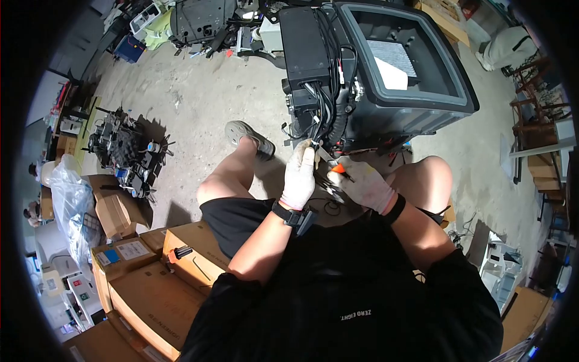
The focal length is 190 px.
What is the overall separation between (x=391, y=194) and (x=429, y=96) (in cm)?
24.5

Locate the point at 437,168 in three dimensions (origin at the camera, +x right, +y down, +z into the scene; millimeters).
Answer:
(343, -62, 370)

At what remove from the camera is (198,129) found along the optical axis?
93.0 centimetres

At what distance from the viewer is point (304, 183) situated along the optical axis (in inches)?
14.59

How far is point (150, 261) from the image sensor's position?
57.6cm

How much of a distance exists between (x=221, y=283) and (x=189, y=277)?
448mm

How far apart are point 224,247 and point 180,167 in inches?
28.70

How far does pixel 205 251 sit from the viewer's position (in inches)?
25.02

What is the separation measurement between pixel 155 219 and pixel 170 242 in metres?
0.561

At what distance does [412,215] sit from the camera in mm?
332

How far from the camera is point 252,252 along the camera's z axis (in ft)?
1.192

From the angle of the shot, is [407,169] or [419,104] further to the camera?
[407,169]

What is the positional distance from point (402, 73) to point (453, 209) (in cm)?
79.0

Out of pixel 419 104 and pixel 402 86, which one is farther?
pixel 402 86

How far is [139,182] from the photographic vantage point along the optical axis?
0.836 metres

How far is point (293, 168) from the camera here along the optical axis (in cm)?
37.4

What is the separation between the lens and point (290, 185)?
38.1 cm

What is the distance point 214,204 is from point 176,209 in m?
0.761

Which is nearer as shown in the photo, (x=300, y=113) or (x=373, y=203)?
(x=373, y=203)

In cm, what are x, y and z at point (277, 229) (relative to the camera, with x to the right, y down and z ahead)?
(-4.8, 7.4, 37.3)

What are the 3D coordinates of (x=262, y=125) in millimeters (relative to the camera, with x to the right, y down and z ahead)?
(-198, -353, 911)
